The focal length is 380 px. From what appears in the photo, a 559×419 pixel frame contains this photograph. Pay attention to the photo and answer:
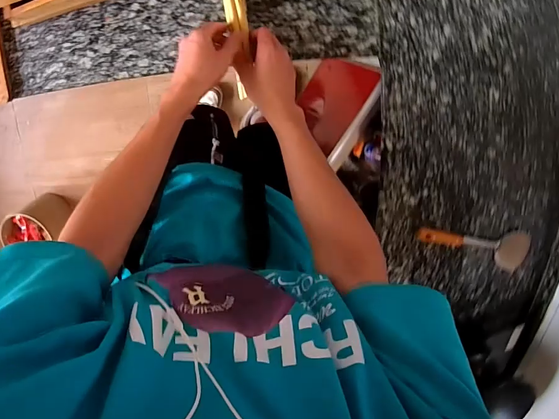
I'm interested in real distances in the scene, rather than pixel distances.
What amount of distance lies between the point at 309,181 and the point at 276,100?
0.12 meters

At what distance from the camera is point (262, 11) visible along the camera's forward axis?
54.6cm

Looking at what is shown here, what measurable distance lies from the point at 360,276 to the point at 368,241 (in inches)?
1.51

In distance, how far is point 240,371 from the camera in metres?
0.26

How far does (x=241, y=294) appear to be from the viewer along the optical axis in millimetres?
335

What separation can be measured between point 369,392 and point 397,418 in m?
0.03

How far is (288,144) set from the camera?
0.48 m

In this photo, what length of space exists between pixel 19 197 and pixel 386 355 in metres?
1.61

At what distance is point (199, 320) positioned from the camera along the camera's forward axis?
30.3 centimetres

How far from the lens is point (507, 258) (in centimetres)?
80.4

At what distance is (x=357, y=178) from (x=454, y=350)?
103.8 cm

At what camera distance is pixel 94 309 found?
0.947ft

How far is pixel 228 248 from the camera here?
1.470ft

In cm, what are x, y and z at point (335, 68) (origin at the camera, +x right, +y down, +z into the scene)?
(21.8, -49.5, 129.4)

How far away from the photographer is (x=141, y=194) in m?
0.40

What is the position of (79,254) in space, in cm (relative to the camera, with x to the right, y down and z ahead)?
(-18.1, 4.5, 31.3)

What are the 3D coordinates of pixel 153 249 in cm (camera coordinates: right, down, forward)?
(-14.7, 4.9, 42.8)
